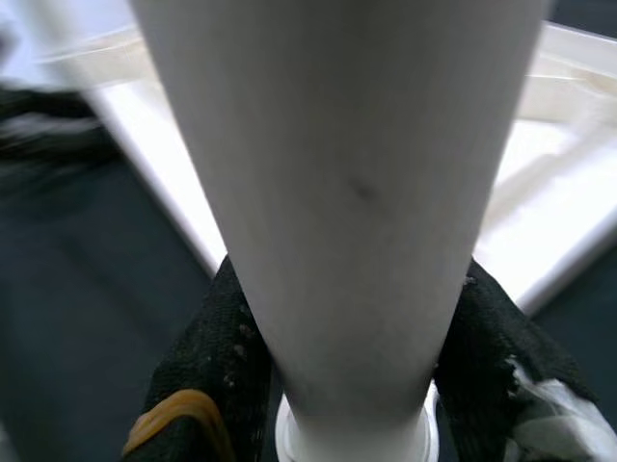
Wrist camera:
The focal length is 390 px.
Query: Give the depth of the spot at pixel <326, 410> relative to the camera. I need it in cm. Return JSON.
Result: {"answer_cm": 7.1}
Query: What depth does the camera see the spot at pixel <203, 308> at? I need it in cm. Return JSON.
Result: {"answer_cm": 6.8}
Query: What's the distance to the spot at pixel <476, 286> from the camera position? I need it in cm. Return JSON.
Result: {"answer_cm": 6.8}
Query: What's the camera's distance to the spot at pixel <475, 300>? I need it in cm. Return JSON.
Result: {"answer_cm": 6.5}
